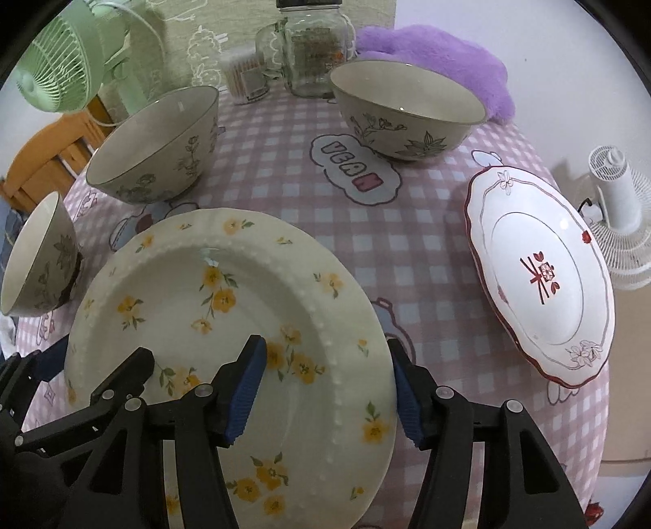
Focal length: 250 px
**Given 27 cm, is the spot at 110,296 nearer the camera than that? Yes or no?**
Yes

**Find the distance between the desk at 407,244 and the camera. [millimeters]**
160 mm

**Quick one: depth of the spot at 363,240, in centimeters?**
16.2 cm

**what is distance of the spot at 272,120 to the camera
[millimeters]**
229 mm

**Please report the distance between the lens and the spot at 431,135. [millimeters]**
129 mm

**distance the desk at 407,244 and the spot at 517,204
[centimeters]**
11.5 cm

